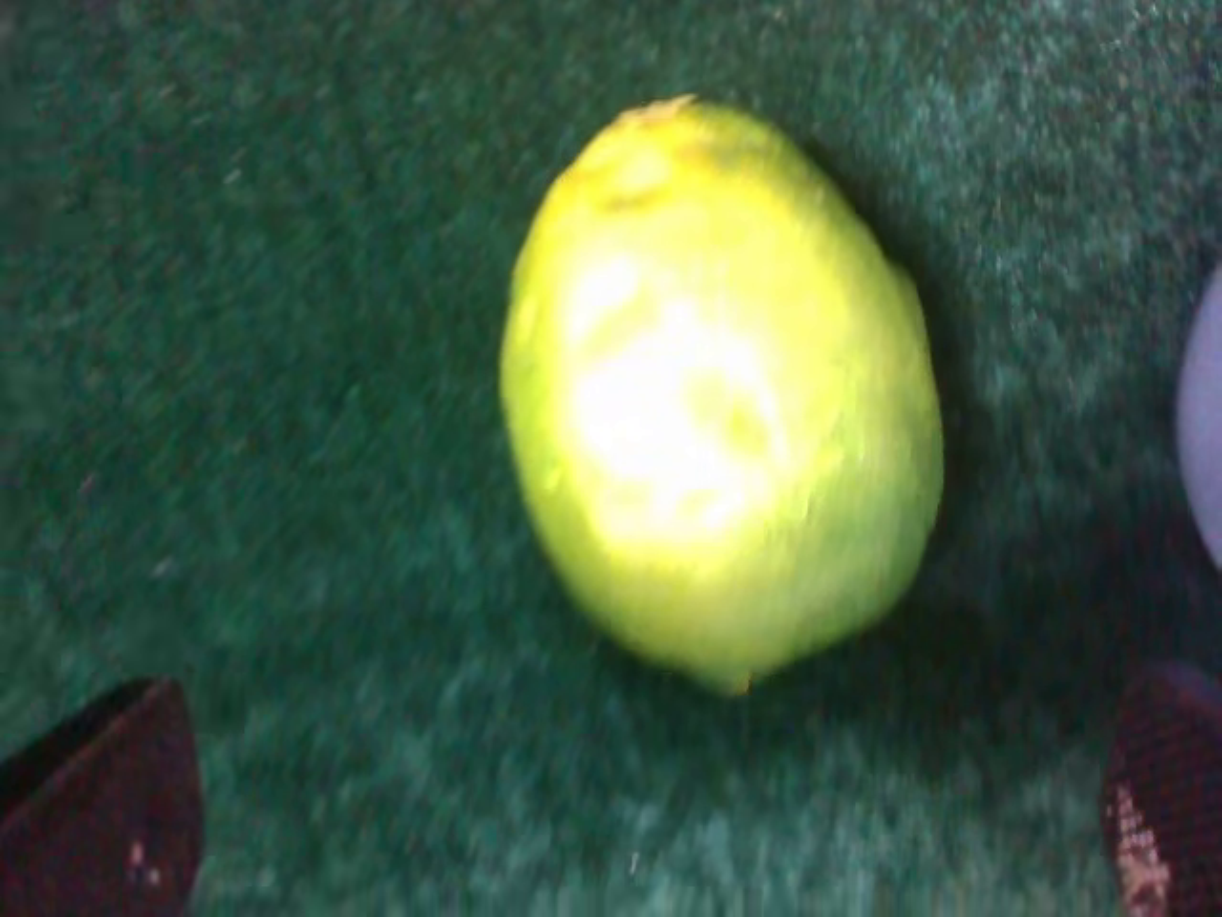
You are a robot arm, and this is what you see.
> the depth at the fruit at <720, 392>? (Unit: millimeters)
146 millimeters
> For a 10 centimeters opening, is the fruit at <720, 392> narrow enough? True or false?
True
